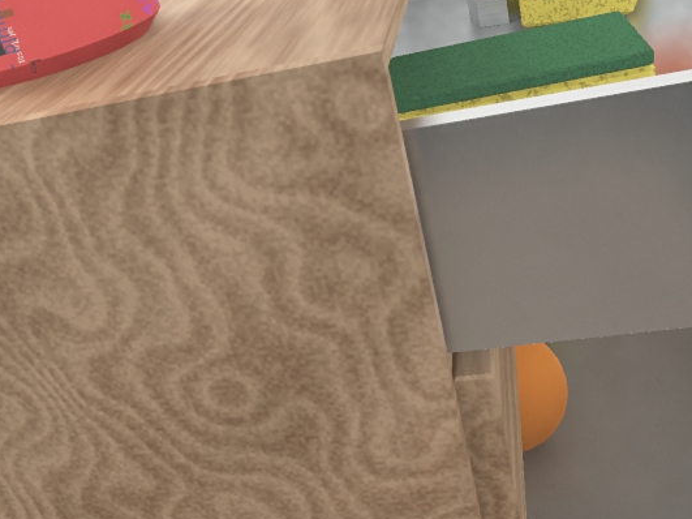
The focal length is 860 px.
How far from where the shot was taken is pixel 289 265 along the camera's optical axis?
230mm

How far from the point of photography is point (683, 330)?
0.53 m

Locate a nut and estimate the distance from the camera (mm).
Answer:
(494, 5), 540 mm

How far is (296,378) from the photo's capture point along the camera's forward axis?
0.25m

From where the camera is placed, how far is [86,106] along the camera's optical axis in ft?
0.71

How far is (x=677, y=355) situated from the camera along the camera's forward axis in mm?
514

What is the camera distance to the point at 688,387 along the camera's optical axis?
48.6cm

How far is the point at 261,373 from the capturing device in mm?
249

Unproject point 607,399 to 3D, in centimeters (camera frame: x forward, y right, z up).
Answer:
(49.3, 14.9, -8.0)

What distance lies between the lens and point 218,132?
0.21 metres
